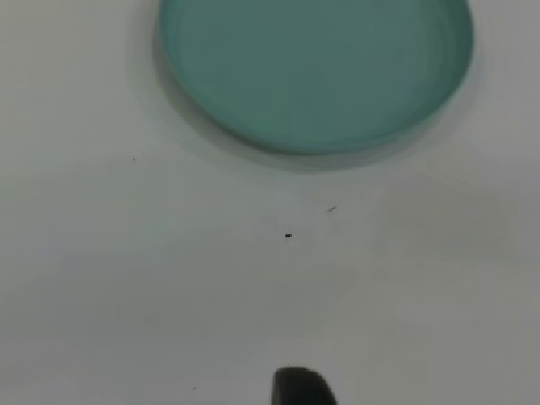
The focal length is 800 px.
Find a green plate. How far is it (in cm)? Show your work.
Position in the image: (317, 34)
Edge pixels: (160, 35), (472, 35)
Size in pixels = 472 − 160 = 312 px
Real size ≈ 19.7 cm
Depth = focal length × real size / size in pixels = 800 × 19.7 / 312 = 50.5 cm
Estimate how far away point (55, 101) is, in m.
0.513
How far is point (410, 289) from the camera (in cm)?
45.5
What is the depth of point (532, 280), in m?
0.457
